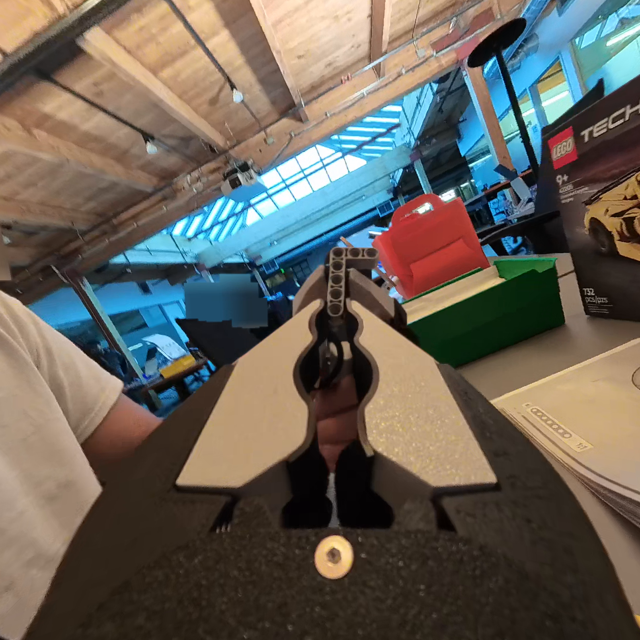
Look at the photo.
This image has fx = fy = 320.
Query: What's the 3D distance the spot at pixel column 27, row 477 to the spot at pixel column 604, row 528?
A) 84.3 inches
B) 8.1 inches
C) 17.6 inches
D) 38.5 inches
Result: C
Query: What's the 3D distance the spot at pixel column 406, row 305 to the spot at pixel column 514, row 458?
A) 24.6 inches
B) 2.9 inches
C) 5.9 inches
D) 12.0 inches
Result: A
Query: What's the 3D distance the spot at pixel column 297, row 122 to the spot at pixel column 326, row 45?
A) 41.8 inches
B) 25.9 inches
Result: A
